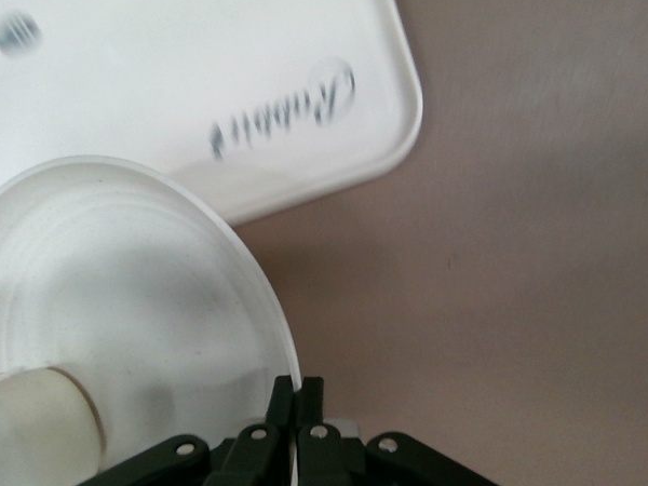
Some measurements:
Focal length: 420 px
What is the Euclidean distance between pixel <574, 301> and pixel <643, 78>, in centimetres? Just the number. 11.6
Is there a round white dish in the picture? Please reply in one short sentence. Yes, there is a round white dish.
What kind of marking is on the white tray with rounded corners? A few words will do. Dark, script-like lettering
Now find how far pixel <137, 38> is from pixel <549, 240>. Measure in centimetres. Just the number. 24.5
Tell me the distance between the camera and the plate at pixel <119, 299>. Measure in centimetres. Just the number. 19.4
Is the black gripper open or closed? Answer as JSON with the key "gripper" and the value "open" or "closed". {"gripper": "closed"}
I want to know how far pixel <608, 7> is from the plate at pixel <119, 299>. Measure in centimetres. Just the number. 27.2
